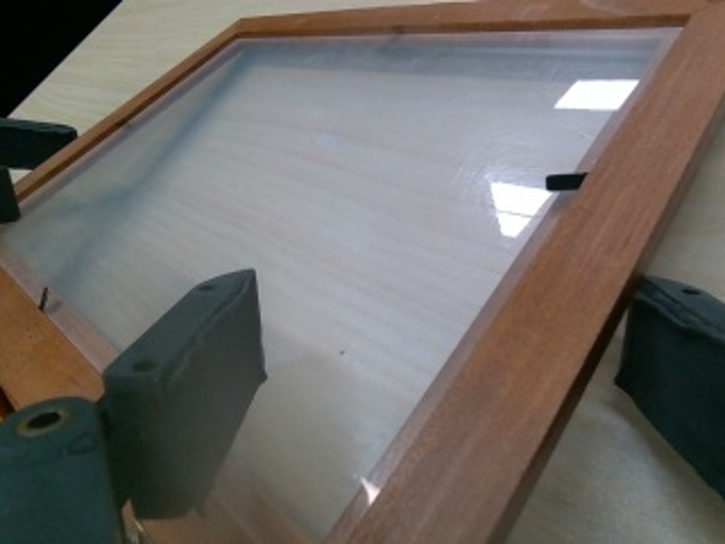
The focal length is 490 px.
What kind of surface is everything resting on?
It's a pale surface with a light wood-grain look.
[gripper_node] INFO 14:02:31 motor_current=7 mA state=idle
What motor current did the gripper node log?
The gripper node logged a motor current of 7 mA.
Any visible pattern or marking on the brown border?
Fine wood grain
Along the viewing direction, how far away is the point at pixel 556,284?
0.081 meters
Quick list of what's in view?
Wooden frame with a clear pane, dark gripper fingers, pale wood-look surface
